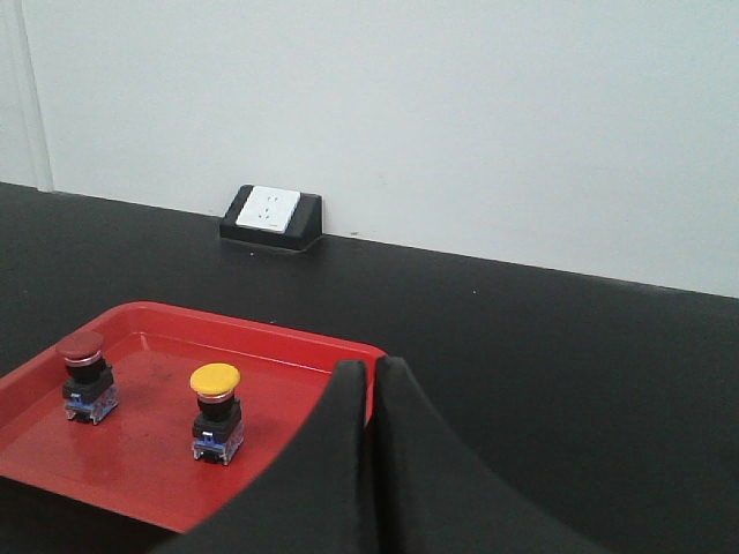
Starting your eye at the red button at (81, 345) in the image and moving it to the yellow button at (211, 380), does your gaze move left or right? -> right
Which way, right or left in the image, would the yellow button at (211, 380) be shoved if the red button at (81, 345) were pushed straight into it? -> right
